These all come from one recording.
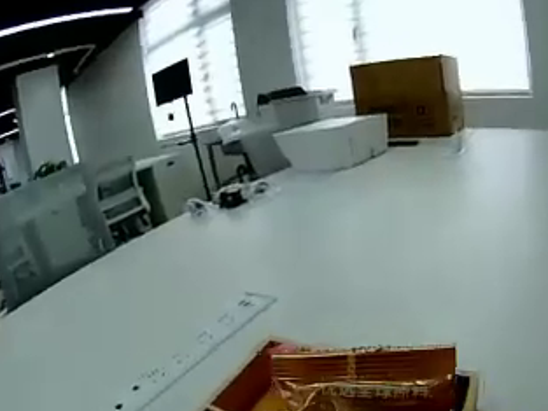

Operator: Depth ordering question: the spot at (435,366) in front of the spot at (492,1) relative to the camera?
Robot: Yes
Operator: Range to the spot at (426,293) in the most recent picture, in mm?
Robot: 420
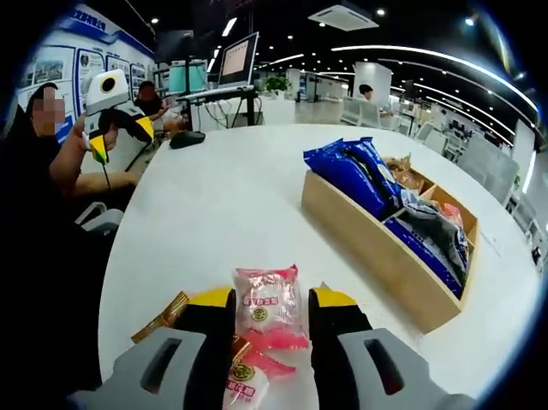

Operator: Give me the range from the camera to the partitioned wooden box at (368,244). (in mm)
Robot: 137
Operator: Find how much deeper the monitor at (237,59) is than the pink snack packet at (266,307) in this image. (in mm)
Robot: 468
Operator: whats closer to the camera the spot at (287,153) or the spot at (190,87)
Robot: spot at (287,153)
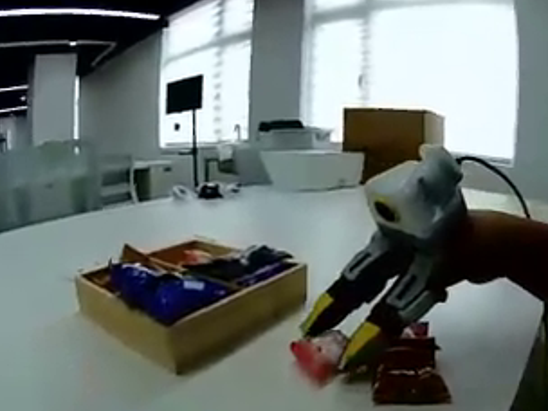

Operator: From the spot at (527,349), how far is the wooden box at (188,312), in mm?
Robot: 339
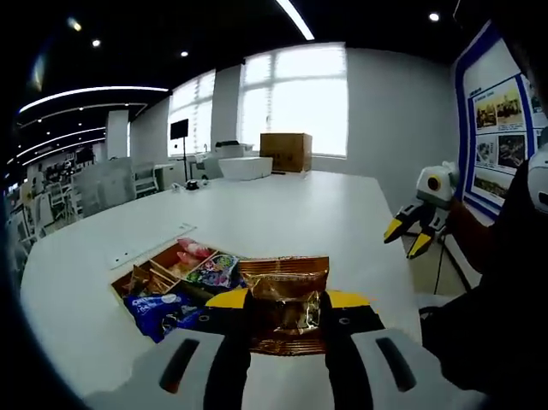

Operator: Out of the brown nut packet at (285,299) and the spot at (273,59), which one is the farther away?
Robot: spot at (273,59)
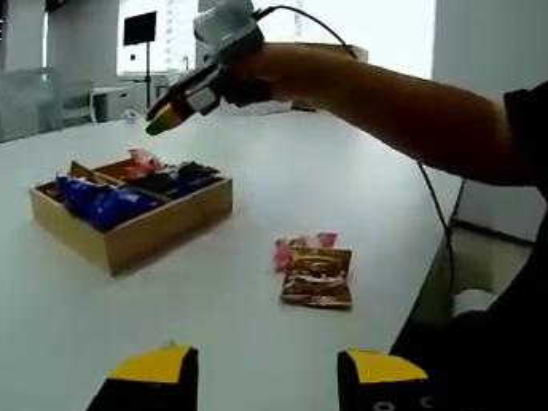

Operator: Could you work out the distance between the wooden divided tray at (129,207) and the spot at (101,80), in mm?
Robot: 5022
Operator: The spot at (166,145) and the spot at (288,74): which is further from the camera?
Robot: spot at (166,145)
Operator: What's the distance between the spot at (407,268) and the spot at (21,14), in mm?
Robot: 6020
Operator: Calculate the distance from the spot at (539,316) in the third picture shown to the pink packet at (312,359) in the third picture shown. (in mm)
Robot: 313
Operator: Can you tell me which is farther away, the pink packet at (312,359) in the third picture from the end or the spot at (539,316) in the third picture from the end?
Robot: spot at (539,316) in the third picture from the end
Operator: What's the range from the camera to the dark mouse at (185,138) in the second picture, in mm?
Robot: 404
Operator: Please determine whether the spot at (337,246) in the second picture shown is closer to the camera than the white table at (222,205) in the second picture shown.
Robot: Yes
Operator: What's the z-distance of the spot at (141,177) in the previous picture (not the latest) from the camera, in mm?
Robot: 2284
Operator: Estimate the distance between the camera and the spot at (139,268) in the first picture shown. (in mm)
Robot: 746
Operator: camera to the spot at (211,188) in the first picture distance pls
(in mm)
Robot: 3700
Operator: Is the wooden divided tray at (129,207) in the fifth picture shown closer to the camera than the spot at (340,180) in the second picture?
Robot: No
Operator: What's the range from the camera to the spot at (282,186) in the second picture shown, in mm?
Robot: 252
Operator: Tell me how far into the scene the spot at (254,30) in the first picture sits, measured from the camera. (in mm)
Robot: 2907
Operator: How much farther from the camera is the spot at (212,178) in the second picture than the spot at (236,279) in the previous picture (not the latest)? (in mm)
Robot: 52
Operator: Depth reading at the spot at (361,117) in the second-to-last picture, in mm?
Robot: 1888
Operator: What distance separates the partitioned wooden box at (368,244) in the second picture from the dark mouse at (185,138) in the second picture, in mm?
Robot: 457
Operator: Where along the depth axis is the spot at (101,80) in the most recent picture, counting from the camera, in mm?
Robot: 4281
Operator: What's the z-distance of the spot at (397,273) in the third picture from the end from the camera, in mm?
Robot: 344
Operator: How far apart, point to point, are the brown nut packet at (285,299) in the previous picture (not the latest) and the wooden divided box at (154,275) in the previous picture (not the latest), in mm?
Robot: 218
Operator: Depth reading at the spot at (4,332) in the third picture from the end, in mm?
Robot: 351
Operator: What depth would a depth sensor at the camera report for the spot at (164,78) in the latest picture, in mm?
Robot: 3454
